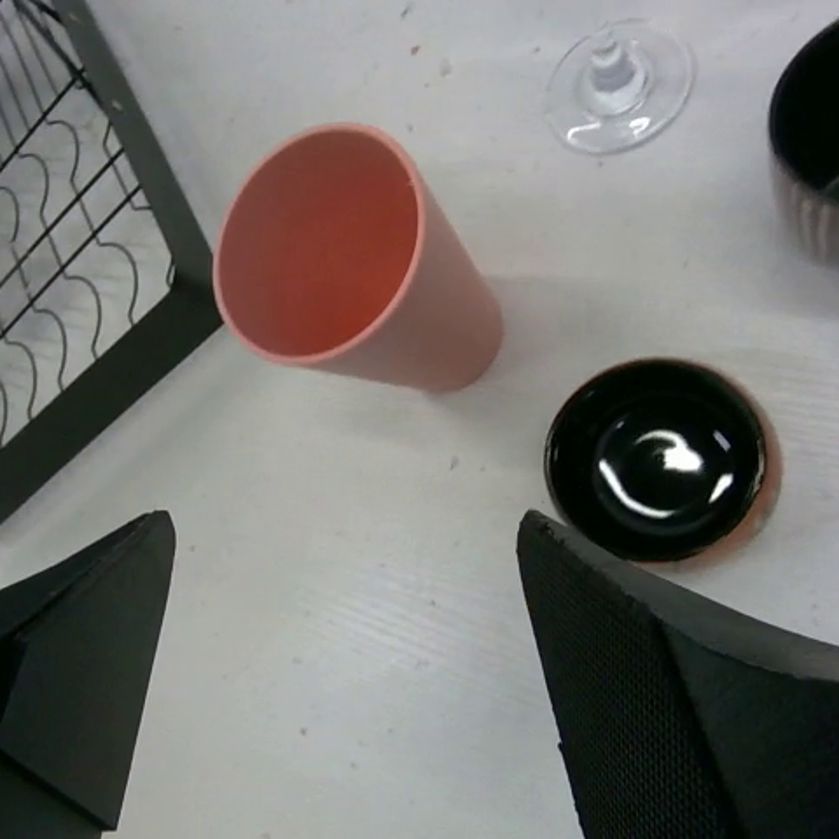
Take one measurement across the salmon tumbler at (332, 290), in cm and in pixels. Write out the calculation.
Physical span ≈ 8.2 cm
Endpoints: (247, 343), (448, 220)
Apparent span = sqrt((448 - 247)^2 + (343 - 220)^2) = 236 px
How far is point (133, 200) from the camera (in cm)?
46.2
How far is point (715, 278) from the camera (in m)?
0.287
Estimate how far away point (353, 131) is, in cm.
23.5
